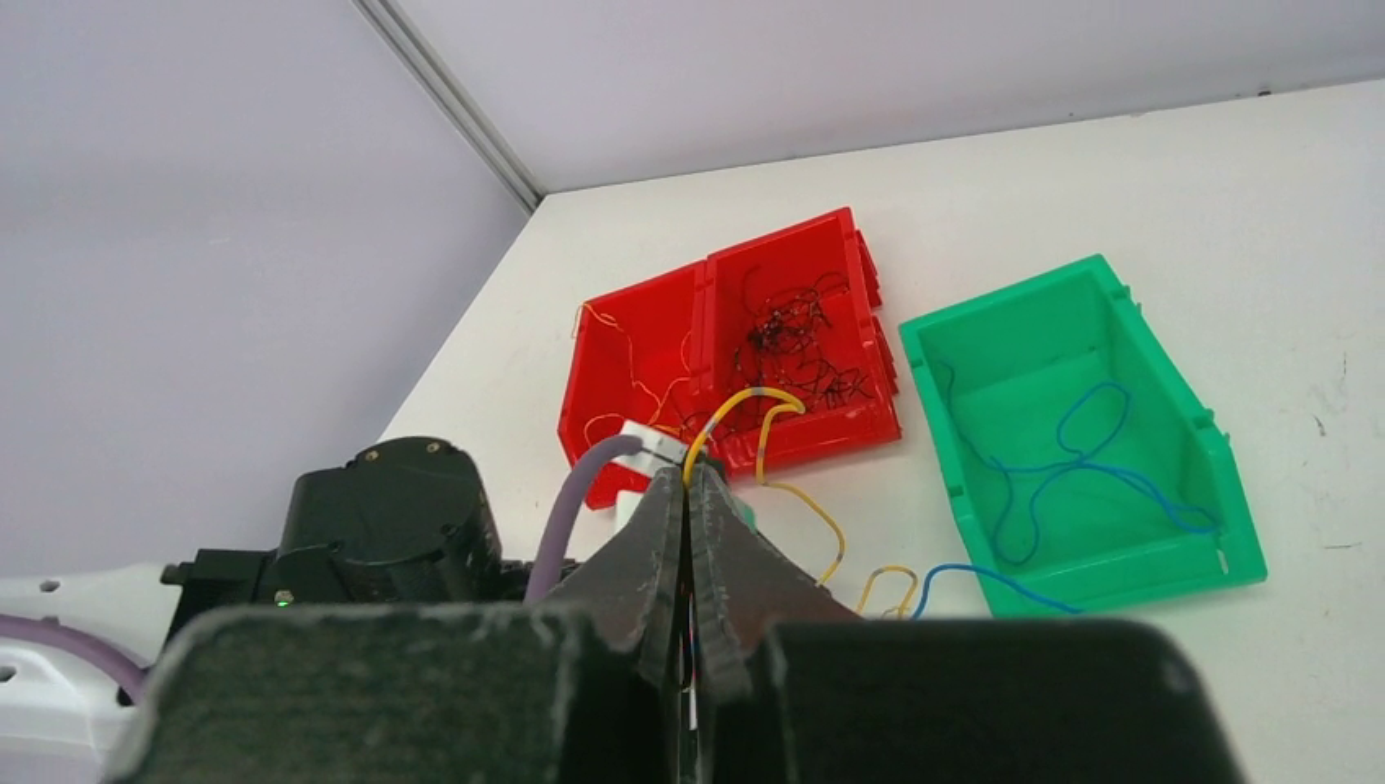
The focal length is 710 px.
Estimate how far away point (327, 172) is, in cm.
78.8
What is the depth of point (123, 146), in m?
0.643
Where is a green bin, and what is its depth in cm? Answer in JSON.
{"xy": [1127, 351], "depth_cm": 37.6}
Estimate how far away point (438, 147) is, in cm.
89.8
